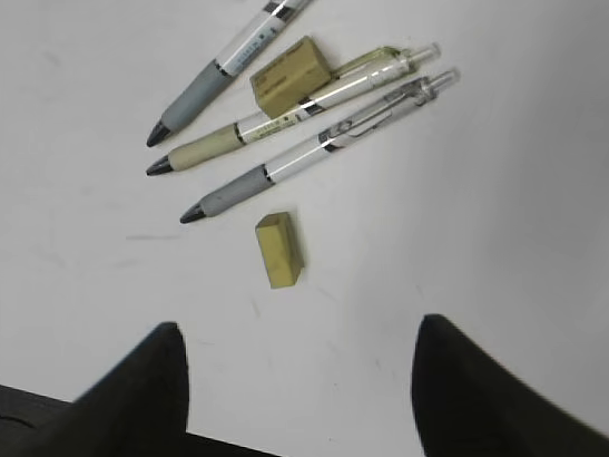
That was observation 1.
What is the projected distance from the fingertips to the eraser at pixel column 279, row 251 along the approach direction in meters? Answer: 0.132 m or so.
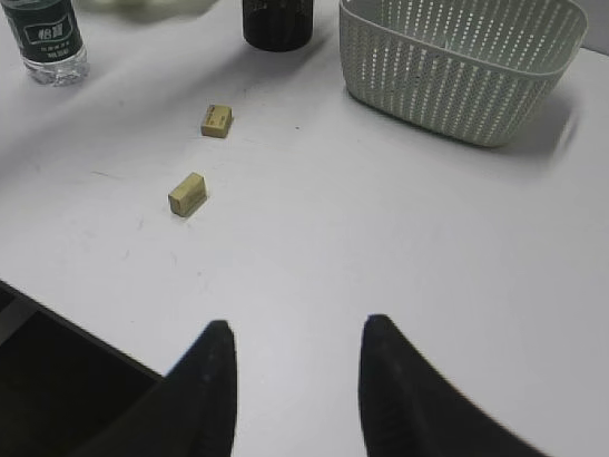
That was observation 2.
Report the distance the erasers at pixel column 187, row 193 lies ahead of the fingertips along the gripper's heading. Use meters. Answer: Roughly 0.314 m.
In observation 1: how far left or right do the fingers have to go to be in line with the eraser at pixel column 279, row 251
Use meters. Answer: Looks like 0.008 m to the left.
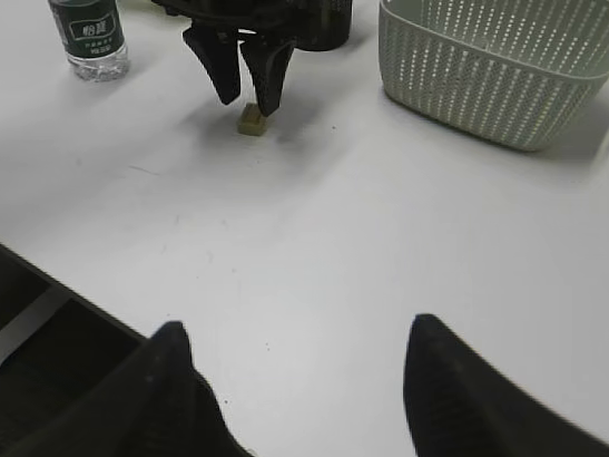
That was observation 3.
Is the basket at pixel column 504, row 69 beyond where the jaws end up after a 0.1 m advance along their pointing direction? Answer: Yes.
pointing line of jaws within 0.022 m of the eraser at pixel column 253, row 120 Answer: No.
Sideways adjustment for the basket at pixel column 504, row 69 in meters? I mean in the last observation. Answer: 0.170 m to the right or so.
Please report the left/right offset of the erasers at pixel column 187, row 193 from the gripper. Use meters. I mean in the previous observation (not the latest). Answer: 0.085 m to the left, roughly.
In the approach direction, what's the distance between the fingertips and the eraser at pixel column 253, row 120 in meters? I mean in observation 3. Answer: Around 0.407 m to go.
